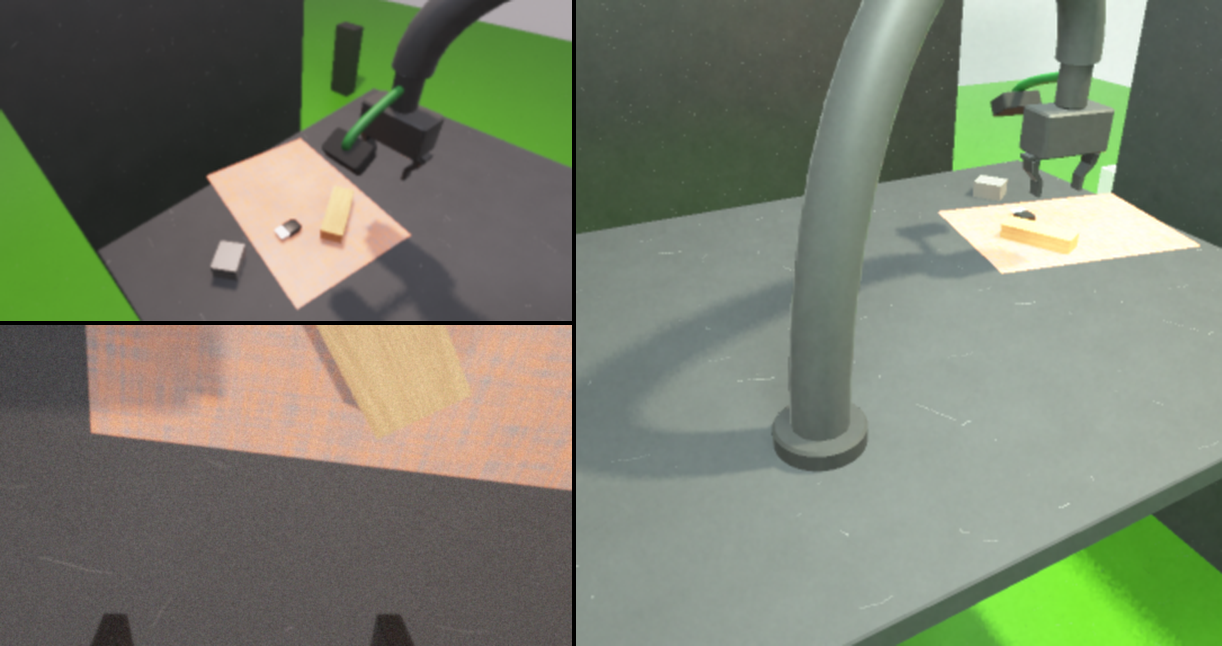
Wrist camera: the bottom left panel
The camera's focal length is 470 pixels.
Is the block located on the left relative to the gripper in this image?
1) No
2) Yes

1

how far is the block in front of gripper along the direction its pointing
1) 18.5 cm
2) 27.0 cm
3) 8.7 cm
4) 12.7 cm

3

